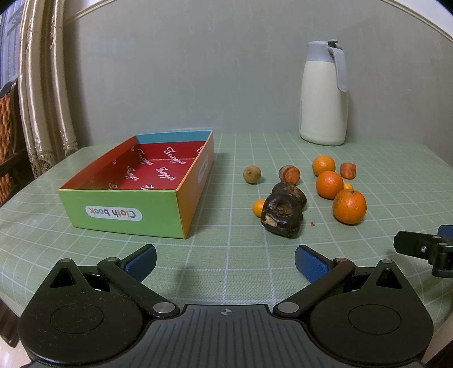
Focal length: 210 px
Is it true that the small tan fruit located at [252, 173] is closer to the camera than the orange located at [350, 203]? No.
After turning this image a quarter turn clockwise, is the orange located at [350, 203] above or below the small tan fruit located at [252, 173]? Below.
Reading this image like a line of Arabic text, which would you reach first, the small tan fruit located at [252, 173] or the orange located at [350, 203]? The orange.
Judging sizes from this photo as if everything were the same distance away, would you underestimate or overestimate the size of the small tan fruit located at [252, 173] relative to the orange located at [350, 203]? Underestimate.
